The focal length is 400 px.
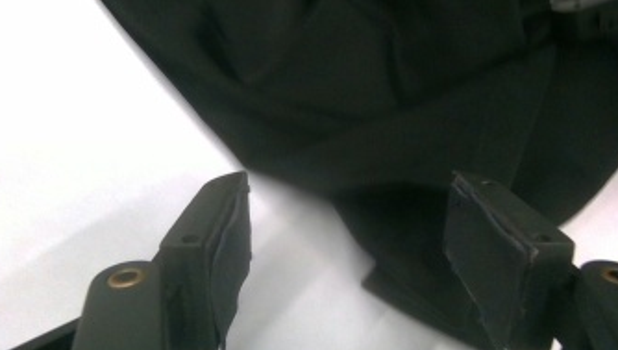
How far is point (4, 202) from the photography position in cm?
12.4

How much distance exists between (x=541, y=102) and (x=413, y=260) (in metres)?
0.120

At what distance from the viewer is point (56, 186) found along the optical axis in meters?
0.130

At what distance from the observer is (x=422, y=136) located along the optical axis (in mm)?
169

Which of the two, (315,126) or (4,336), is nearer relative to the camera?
(4,336)

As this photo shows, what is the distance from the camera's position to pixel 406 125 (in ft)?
0.560

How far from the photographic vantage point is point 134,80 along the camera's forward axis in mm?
158

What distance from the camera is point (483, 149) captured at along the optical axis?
17.2cm

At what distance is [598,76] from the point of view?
0.218m

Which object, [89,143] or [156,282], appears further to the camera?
[89,143]

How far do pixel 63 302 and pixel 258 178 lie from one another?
70 millimetres

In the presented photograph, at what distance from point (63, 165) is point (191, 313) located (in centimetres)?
9.3

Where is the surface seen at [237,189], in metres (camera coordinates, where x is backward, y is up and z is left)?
(-0.093, -0.003, 0.016)

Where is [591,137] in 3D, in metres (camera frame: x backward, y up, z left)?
(-0.196, 0.018, -0.139)

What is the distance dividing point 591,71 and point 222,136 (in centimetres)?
20.3

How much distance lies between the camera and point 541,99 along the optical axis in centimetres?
19.6

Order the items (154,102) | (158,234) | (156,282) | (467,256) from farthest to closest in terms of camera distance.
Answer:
1. (154,102)
2. (158,234)
3. (467,256)
4. (156,282)

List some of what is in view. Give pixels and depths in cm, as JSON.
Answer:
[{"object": "black fabric", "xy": [380, 67], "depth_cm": 18.3}]
